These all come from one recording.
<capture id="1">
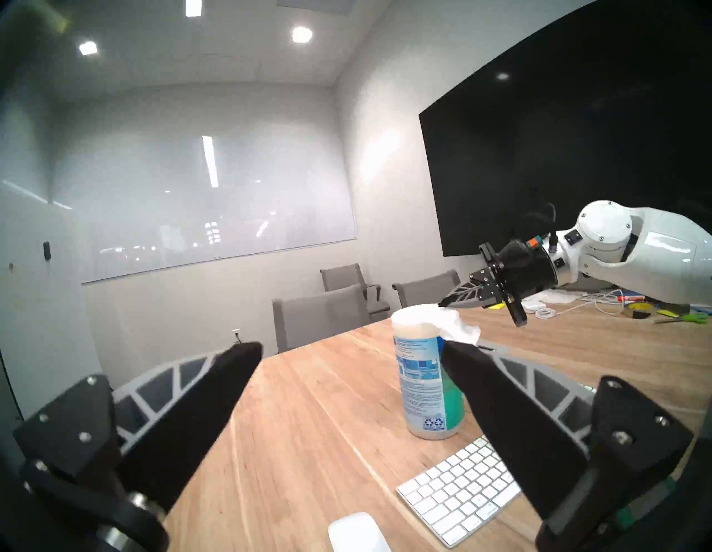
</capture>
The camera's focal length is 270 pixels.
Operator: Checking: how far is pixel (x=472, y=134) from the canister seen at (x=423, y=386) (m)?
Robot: 1.4m
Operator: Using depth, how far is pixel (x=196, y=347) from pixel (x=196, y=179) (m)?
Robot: 1.6m
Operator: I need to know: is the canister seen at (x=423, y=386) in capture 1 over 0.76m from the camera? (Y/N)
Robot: N
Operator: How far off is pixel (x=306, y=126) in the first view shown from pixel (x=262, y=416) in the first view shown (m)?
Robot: 3.1m
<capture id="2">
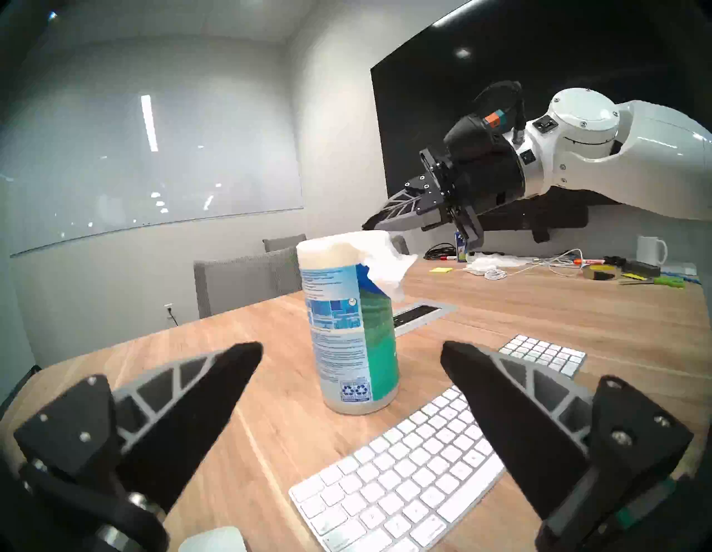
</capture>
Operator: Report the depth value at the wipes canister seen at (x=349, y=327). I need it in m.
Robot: 0.3m
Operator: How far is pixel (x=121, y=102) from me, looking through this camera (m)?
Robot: 1.9m
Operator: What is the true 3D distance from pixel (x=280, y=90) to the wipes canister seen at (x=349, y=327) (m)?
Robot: 3.2m
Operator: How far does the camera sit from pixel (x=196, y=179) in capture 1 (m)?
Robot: 2.5m
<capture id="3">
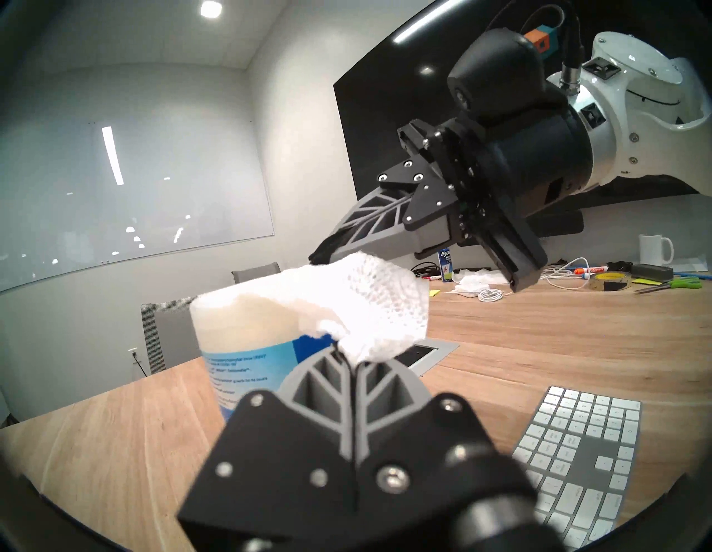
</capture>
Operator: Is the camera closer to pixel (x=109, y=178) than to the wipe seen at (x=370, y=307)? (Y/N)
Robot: N
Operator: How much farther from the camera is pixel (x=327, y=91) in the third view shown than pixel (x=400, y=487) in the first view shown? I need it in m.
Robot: 1.4m
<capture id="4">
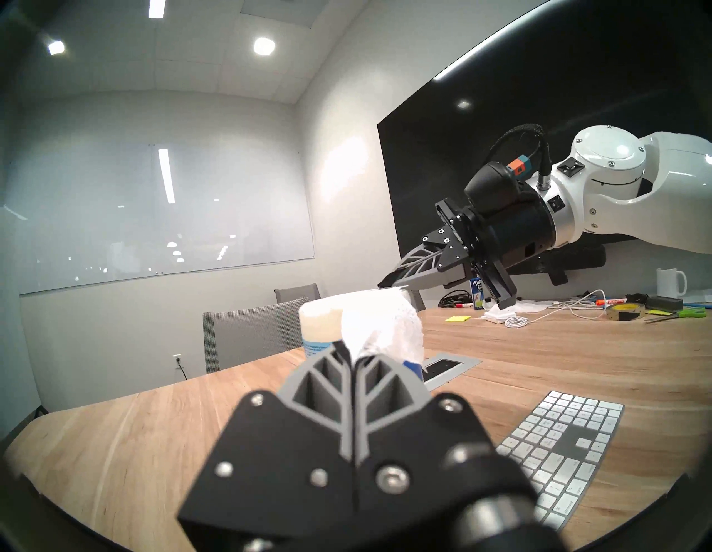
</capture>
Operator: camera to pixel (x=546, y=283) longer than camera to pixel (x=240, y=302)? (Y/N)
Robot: N
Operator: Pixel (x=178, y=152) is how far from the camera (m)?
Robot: 2.3m
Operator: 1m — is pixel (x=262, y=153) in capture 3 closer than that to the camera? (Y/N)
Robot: N
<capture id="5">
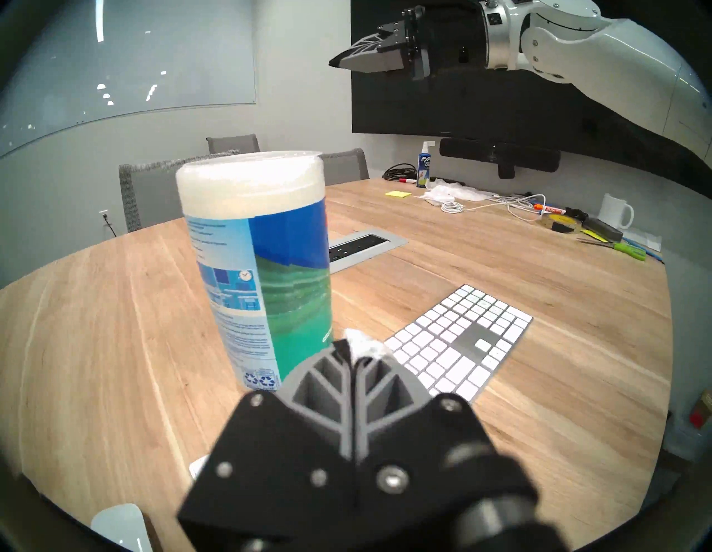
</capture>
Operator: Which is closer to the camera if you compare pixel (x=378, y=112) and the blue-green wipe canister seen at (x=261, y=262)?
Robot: The blue-green wipe canister seen at (x=261, y=262)
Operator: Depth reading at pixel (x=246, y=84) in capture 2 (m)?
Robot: 2.5m
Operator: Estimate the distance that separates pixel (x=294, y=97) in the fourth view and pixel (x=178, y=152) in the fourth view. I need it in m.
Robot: 1.4m
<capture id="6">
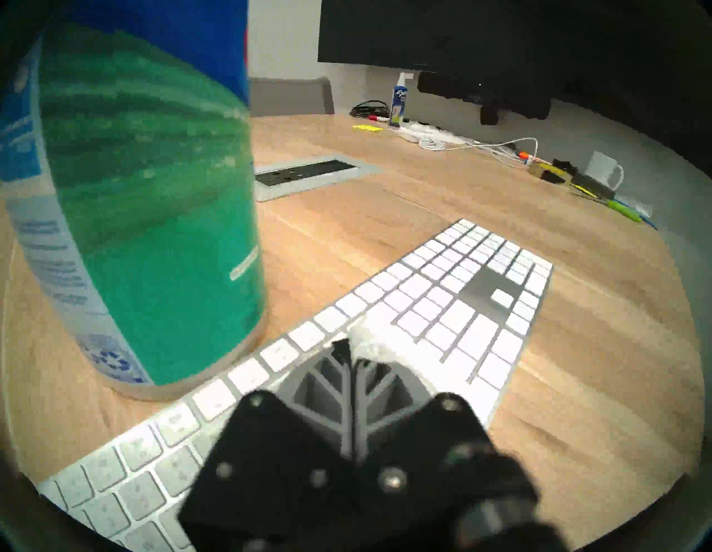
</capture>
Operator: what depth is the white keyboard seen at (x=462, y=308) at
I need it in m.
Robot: 0.2m
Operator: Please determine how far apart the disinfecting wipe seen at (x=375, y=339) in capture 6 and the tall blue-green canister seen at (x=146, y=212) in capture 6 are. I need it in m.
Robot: 0.1m
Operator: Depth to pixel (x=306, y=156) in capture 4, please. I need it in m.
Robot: 2.9m
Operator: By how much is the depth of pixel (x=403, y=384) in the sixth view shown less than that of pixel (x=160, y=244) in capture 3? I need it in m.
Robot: 2.0m
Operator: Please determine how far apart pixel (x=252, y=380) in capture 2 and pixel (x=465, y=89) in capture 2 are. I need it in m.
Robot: 1.4m
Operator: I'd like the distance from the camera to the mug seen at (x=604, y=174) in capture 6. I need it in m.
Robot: 0.7m
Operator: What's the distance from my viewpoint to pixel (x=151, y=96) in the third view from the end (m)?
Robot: 2.2m
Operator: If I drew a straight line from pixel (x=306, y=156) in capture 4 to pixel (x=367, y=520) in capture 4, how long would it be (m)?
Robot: 3.2m
